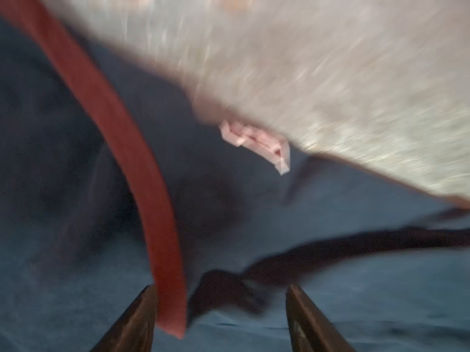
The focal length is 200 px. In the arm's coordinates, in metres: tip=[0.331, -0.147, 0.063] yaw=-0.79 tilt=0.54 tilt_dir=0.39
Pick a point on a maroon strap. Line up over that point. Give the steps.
Maroon strap: at (27, 14)
Going straight down, the gripper lands at: (203, 258)
Offset right in the picture ≈ -0.107 m
Offset up in the picture ≈ 0.144 m
Picture right, in the arm's axes = (cos(yaw), sin(yaw)) = (cos(-0.79), sin(-0.79)) = (0.704, -0.710)
Picture up, in the arm's axes = (-sin(yaw), cos(yaw)) = (0.710, 0.704)
Move = offset right × picture right + offset up × picture up = -0.107 × (0.704, -0.710) + 0.144 × (0.710, 0.704) = (0.027, 0.177) m
New position = tip + move = (0.331, -0.147) + (0.027, 0.177) = (0.358, 0.030) m
Distance to move = √(0.027² + 0.177²) = 0.179 m
Lined up before the move (within 0.02 m)? 0.179 ≥ 0.02, so no
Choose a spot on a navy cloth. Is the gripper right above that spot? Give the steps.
Navy cloth: at (411, 317)
Going straight down, the gripper lands at: (203, 258)
Offset right in the picture ≈ 0.169 m
Offset up in the picture ≈ -0.054 m
Picture right, in the arm's axes = (cos(yaw), sin(yaw)) = (cos(-0.79), sin(-0.79)) = (0.704, -0.710)
Picture up, in the arm's axes = (-sin(yaw), cos(yaw)) = (0.710, 0.704)
Move = offset right × picture right + offset up × picture up = 0.169 × (0.704, -0.710) + (-0.054) × (0.710, 0.704) = (0.081, -0.158) m
New position = tip + move = (0.331, -0.147) + (0.081, -0.158) = (0.412, -0.305) m
Distance to move = √(0.081² + (-0.158)²) = 0.178 m
Lined up (within 0.02 m)? 0.178 ≥ 0.02, so no
